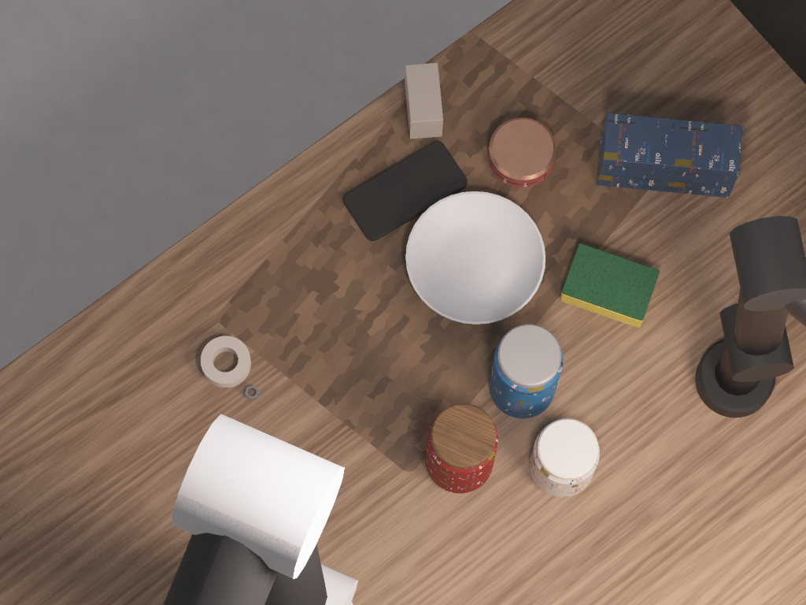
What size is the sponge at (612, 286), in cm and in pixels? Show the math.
True size ≈ 10.5 cm
Opposite edges: (569, 271), (649, 299)
Size in pixels = √((649 − 569)² + (299 − 271)²) = 85 px
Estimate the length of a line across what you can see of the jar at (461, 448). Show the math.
True size ≈ 8.1 cm
Opposite edges: (427, 442), (495, 454)
Size in pixels = √((495 − 427)² + (454 − 442)²) = 69 px
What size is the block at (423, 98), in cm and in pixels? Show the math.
True size ≈ 9.3 cm
Opposite edges: (420, 64), (427, 137)
Size in pixels = √((427 − 420)² + (137 − 64)²) = 73 px
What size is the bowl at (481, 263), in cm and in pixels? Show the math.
True size ≈ 17.3 cm
Opposite edges: (427, 209), (523, 305)
Size in pixels = √((523 − 427)² + (305 − 209)²) = 136 px
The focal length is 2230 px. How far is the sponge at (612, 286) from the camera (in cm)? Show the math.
Distance from the camera = focal length × true size ÷ size in pixels = 2230 × 10.5 ÷ 85 = 275.5 cm
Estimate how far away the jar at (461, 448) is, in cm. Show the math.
Distance from the camera = focal length × true size ÷ size in pixels = 2230 × 8.1 ÷ 69 = 261.8 cm
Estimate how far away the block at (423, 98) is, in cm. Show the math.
Distance from the camera = focal length × true size ÷ size in pixels = 2230 × 9.3 ÷ 73 = 284.1 cm
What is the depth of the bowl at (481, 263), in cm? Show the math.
Distance from the camera = focal length × true size ÷ size in pixels = 2230 × 17.3 ÷ 136 = 283.7 cm
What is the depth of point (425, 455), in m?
2.744
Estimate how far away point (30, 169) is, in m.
3.837
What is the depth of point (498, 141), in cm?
283.0
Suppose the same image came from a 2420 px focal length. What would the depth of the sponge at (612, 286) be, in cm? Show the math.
Distance from the camera = focal length × true size ÷ size in pixels = 2420 × 10.5 ÷ 85 = 298.9 cm
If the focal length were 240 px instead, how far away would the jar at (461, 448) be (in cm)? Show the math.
Distance from the camera = focal length × true size ÷ size in pixels = 240 × 8.1 ÷ 69 = 28.2 cm
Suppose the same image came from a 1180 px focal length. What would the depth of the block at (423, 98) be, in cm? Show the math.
Distance from the camera = focal length × true size ÷ size in pixels = 1180 × 9.3 ÷ 73 = 150.3 cm
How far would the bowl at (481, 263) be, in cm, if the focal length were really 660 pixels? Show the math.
Distance from the camera = focal length × true size ÷ size in pixels = 660 × 17.3 ÷ 136 = 84.0 cm
